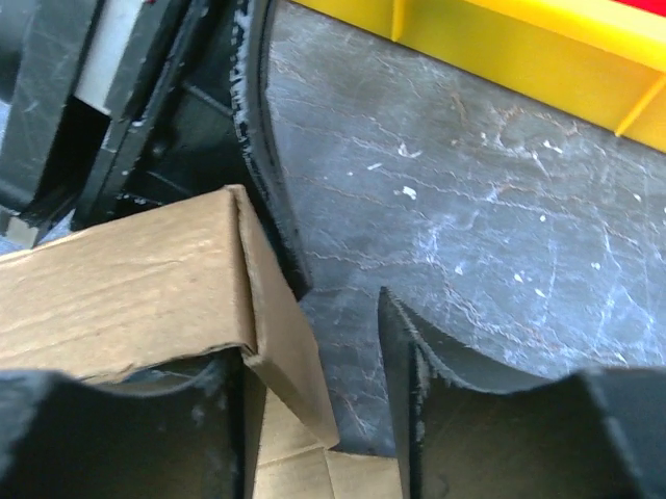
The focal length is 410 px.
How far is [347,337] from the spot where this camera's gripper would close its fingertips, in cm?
3.6

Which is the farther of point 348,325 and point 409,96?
point 409,96

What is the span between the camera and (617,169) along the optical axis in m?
0.195

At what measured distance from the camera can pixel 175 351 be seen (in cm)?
8.2

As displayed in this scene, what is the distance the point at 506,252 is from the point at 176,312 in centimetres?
15.0

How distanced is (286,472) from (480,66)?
0.216m

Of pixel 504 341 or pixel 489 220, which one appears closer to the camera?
pixel 504 341

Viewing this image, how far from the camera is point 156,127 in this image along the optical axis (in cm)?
10.9

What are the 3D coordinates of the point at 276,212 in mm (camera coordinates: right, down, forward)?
(-19, -13, 138)

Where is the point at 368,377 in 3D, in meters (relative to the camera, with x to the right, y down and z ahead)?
(0.016, 0.054, 0.171)

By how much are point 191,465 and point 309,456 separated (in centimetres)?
10.6

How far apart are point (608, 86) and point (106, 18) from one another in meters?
0.196

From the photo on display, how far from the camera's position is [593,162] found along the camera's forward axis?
7.80 inches

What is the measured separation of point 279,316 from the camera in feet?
0.369

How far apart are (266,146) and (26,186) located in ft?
0.215

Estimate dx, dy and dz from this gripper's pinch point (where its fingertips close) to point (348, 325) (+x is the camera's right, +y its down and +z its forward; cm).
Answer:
(1.0, 1.5, 3.1)

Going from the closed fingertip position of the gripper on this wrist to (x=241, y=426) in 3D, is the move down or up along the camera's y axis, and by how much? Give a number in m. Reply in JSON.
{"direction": "down", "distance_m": 0.024}

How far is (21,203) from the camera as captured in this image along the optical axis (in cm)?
10.5

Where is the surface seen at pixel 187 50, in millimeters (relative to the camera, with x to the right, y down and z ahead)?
(-34, -48, 97)

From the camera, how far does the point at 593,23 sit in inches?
6.05

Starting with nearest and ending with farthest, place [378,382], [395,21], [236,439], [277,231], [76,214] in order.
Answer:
[236,439] → [76,214] → [277,231] → [378,382] → [395,21]

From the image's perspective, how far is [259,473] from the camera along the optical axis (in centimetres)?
15.9

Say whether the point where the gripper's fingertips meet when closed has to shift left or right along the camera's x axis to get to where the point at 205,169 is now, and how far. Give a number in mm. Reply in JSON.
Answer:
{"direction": "left", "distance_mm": 37}

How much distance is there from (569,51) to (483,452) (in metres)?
0.184

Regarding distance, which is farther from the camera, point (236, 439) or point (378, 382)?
point (378, 382)

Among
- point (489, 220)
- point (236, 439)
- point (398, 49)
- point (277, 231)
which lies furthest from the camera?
point (398, 49)

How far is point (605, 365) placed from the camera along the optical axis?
6.41 inches
